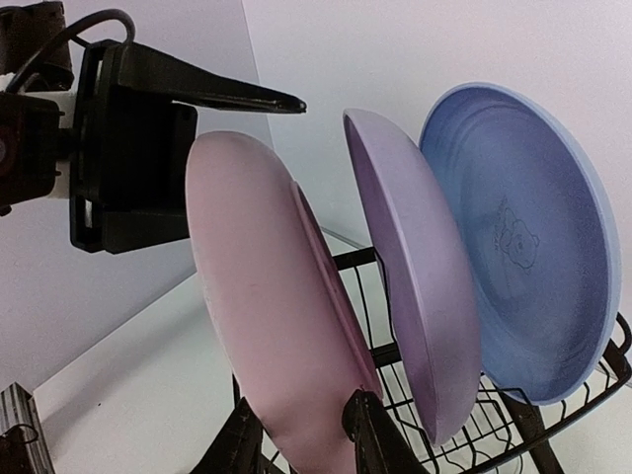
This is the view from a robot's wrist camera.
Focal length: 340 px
point (x=113, y=105) depth (from camera) ... 119 mm
farther-by point (x=504, y=72) vs point (x=291, y=338) ... 232 mm
point (x=525, y=418) camera range ... 312 mm
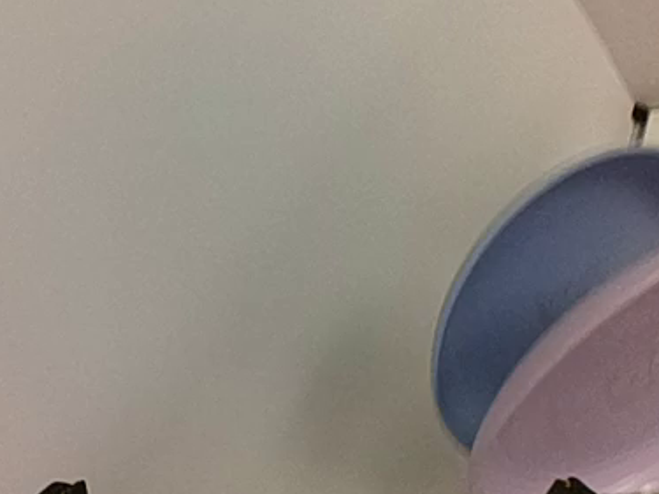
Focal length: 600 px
point (x=489, y=296) depth (from camera) ... 282 mm
farther-by point (x=264, y=278) vs point (x=55, y=366) ... 96 mm
point (x=333, y=475) camera range ... 494 mm
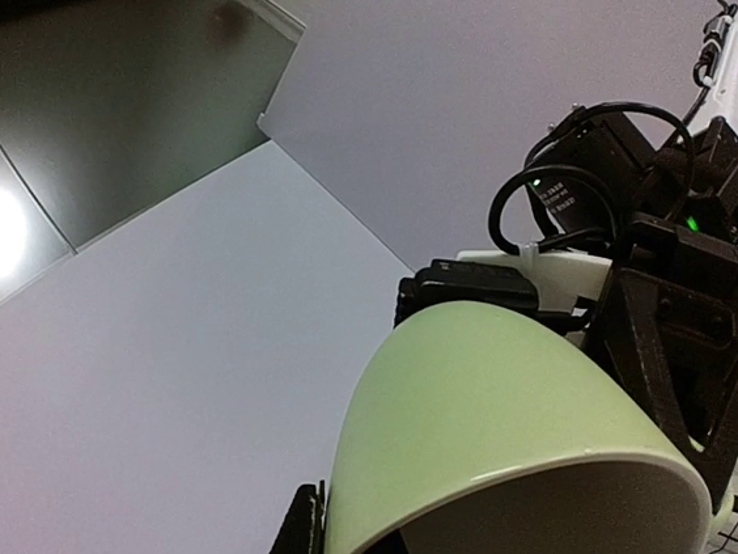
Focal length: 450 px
point (x=623, y=477) depth (from camera) ... 92 mm
point (x=191, y=60) camera range ... 990 mm
